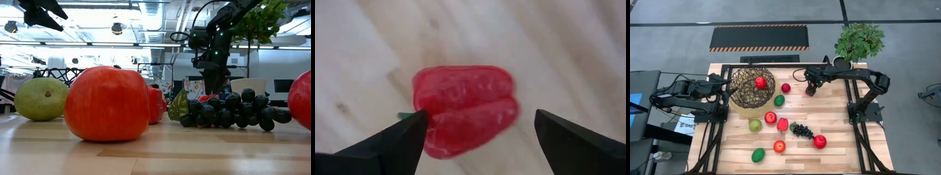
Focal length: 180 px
Query: Depth to the point at x=589, y=128, please. [centimetres] Answer in JSON.
Result: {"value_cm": 18.1}
Query: Depth reading at the red pepper at x=465, y=109 in centimetres? Answer in JSON.
Result: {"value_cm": 12.6}
Query: Report the depth difference of the point at x=498, y=137 with respect to the point at x=489, y=106. [centimetres] Answer in JSON.
Result: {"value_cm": 4.4}
Query: Estimate, in the real 3D scene, the distance from the point at x=524, y=124 to the point at x=489, y=106. [centimetres] Answer in JSON.
Result: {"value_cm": 6.3}
Query: What's the camera's distance to the point at x=404, y=74 in centimetres? Answer in JSON.
Result: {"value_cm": 16.5}
Query: How far back from the lens is the point at x=510, y=0 in centimetres? Answer in JSON.
Result: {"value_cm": 16.5}
Query: How far does the point at x=361, y=78 lie from the point of view of this shot in centimetres? Answer in JSON.
Result: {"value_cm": 16.3}
